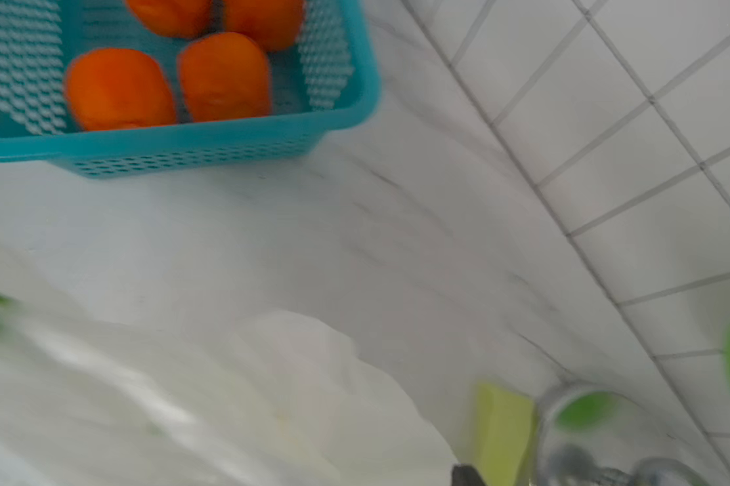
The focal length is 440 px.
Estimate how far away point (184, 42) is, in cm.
40.3
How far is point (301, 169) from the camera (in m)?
0.393
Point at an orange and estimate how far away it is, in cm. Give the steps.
Pixel: (222, 63)
Edge pixels: (180, 81), (269, 71)
Apparent span = √((269 − 180)² + (81 − 71)²) = 90 px
Real span ≈ 6.8 cm
Distance = focal length × real span / apparent span = 440 × 6.8 / 90 = 33.2 cm
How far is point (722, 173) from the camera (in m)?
0.307
